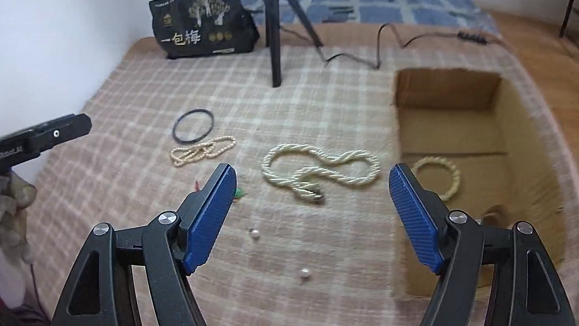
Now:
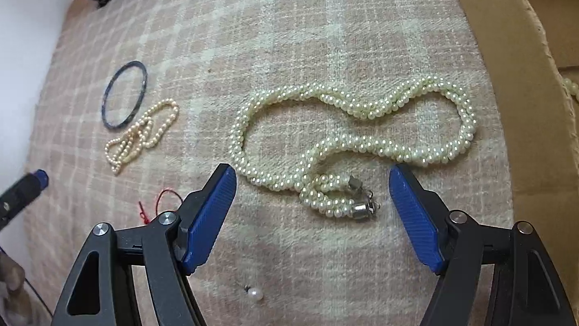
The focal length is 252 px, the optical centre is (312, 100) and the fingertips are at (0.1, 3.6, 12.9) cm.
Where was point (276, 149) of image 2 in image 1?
[284, 169]
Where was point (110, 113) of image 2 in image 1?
[180, 133]
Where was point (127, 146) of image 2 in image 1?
[192, 153]
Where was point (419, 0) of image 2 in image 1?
[370, 116]
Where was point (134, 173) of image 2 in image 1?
[193, 168]
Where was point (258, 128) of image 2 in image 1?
[278, 159]
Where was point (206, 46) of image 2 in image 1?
[256, 117]
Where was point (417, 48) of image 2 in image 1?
[360, 139]
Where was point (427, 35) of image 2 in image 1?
[367, 134]
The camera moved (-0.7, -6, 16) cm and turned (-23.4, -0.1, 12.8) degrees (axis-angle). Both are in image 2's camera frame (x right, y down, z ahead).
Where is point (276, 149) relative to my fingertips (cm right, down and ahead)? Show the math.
In image 1: (284, 169)
Lens distortion: small
Corrected for the turn = (284, 169) rotated by (23.4, 0.1, -12.8) degrees = (289, 69)
Shift in y = 69 - 149 = -80 px
Pixels from centre = 69 - 100 = -31 px
Depth = (focal length · move down - pixels from centre · move ahead) / shift = (252 · (-6) - (-31) · 16) / (-80) = (-1512 - (-496)) / (-80) = -1016 / (-80) = 12.7 cm
Right of the camera = (x - centre x) · depth / focal length = (276 - 312) · 12.7 / 252 = -1.8 cm
Down from the camera = (y - centre y) · depth / focal length = (149 - 100) · 12.7 / 252 = 2.5 cm
Offset = (right, down, depth) - fingertips = (-1.8, 2.5, 12.7) - (0.1, 3.6, 12.9) = (-1.9, -1.1, -0.2) cm
Between the fingers? maybe
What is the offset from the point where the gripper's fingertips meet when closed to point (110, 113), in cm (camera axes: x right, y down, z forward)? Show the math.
In image 1: (180, 133)
Lens distortion: too large to triangulate
Depth ≈ 18.3 cm
Right of the camera ≈ -19.3 cm
Down from the camera ≈ 1.3 cm
Offset = (right, down, depth) - fingertips = (-19.3, 1.3, 18.3) - (0.1, 3.6, 12.9) = (-19.4, -2.3, 5.4) cm
Between the fingers? no
